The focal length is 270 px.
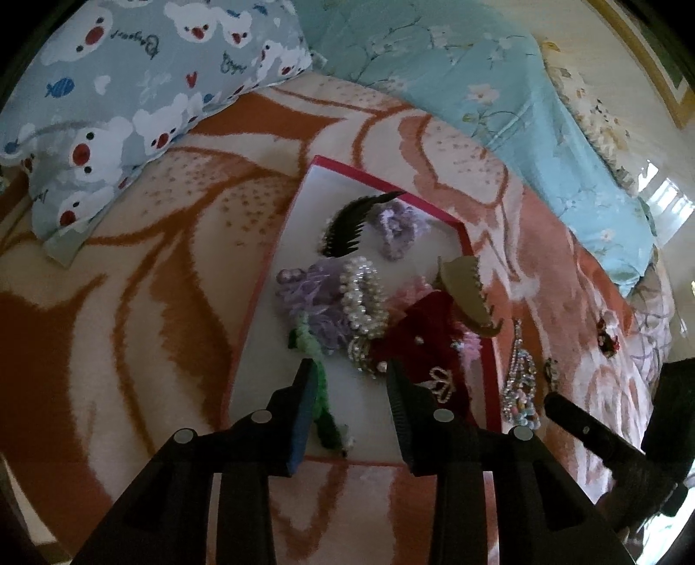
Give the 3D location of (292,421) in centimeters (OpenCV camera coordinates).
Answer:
(-1.8, 3.9, 7.9)

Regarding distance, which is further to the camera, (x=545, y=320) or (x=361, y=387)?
(x=545, y=320)

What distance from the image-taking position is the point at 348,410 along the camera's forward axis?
0.174m

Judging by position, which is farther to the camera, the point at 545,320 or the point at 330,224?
the point at 545,320

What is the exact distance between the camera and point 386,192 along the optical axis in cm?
30.3

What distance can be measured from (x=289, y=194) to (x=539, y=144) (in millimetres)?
542

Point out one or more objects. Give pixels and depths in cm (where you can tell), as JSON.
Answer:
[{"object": "red velvet bow", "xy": [419, 335], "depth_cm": 18.8}, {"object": "pearl bracelet", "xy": [363, 300]}, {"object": "light blue floral quilt", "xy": [478, 87], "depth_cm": 35.7}, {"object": "small red ornament", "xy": [605, 338]}, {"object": "red-rimmed white tray", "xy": [282, 244], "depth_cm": 21.6}, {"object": "bear-print pillow", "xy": [130, 96]}]

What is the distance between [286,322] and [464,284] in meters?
0.157

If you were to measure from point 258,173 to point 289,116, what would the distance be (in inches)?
6.11

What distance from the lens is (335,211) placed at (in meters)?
0.262

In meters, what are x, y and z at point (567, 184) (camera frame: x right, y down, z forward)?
(0.531, -0.278, 0.454)

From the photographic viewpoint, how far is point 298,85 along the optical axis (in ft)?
1.208

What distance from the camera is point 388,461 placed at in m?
0.165

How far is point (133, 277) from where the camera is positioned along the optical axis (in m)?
0.157

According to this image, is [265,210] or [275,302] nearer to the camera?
[275,302]

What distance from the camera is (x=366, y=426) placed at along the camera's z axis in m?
0.174

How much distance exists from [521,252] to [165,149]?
1.900 feet

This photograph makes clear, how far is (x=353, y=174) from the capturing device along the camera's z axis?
28.8 cm
